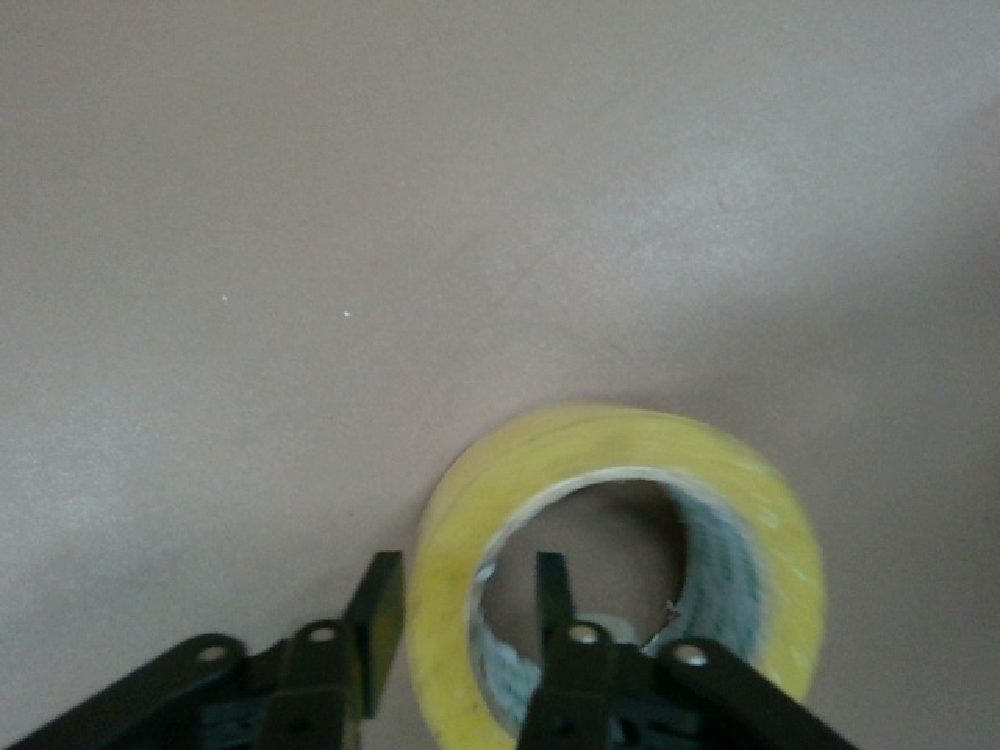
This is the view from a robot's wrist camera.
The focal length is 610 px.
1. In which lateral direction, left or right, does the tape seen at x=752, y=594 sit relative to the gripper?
Right, I think.
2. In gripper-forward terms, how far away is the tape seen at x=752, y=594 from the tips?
0.6 cm ahead.
